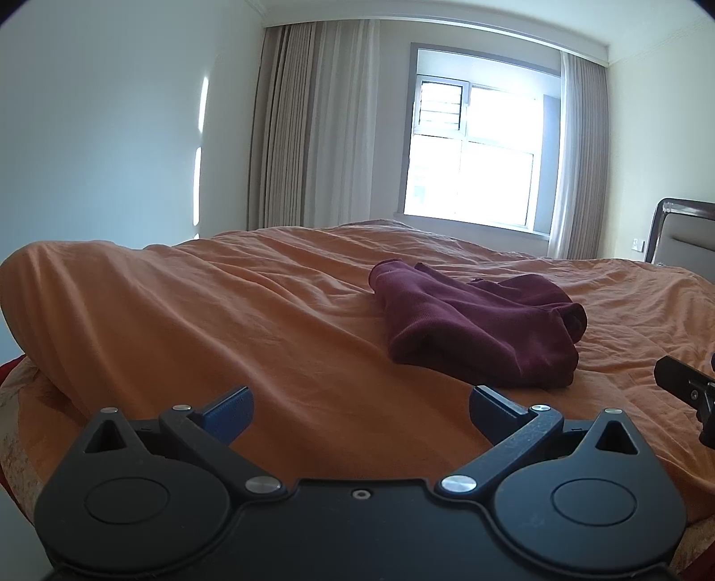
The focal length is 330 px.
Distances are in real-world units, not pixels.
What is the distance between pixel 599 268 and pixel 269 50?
3.208 metres

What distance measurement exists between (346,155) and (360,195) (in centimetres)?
38.0

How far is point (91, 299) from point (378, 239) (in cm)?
63.2

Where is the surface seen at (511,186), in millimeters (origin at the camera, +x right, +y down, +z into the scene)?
(1576, -1308, 3166)

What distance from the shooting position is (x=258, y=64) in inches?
93.77

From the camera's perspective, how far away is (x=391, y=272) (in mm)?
395

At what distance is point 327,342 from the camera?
286 millimetres

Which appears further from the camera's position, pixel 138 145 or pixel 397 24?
pixel 397 24

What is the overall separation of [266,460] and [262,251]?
0.450m

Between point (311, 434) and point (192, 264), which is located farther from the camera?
point (192, 264)

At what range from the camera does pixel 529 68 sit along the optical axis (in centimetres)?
228.7

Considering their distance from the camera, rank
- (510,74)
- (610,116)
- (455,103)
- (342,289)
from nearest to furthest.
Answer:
(342,289) → (610,116) → (510,74) → (455,103)

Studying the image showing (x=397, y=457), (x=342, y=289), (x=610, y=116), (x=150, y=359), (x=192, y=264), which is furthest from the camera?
(x=610, y=116)

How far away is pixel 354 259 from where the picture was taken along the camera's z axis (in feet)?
2.304

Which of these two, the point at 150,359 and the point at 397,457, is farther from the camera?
the point at 150,359

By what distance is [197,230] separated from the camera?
7.074 feet

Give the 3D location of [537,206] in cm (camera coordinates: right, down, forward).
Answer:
(181.2, -106.9, 305.3)

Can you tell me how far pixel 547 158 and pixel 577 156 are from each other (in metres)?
0.643

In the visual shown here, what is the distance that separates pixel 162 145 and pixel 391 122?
189.6 cm

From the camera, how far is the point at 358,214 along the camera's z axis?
279.4 centimetres

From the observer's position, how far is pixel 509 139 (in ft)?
10.009

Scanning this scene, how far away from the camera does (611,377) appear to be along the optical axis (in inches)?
12.55

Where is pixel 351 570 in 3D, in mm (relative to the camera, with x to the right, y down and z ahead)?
(-2, 40, 40)
